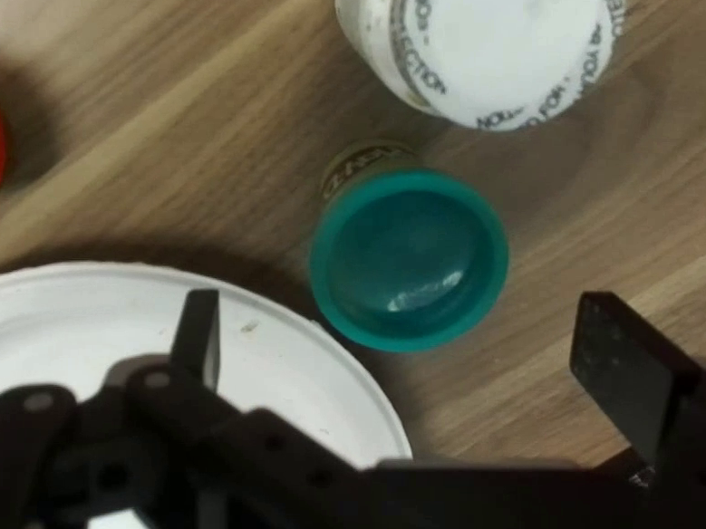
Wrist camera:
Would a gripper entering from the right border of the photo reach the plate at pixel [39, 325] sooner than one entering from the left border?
no
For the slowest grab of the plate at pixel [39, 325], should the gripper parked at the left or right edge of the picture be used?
right
